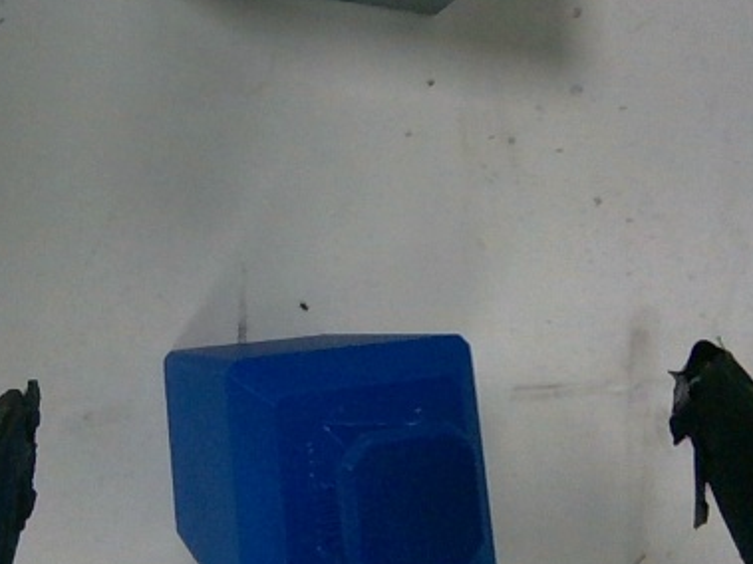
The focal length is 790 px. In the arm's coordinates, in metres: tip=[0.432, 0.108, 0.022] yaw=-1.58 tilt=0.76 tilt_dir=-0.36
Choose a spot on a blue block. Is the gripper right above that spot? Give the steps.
Blue block: at (330, 485)
Going straight down, the gripper lands at: (256, 386)
Gap right in the image ~ 0.010 m
Gap up in the image ~ -0.014 m
Image right, in the arm's axes = (cos(yaw), sin(yaw)) = (cos(-1.58), sin(-1.58)) = (-0.009, -1.000)
Image up, in the arm's axes = (-sin(yaw), cos(yaw)) = (1.000, -0.009)
Move = gap right * image right + gap up * image up = 0.010 * (-0.009, -1.000) + (-0.014) * (1.000, -0.009) = (-0.014, -0.010) m
New position = tip + move = (0.432, 0.108) + (-0.014, -0.010) = (0.418, 0.098) m
Length of the move = sqrt((-0.014)**2 + (-0.010)**2) = 0.017 m
Lined up (within 0.02 m)? 0.017 < 0.02, so yes
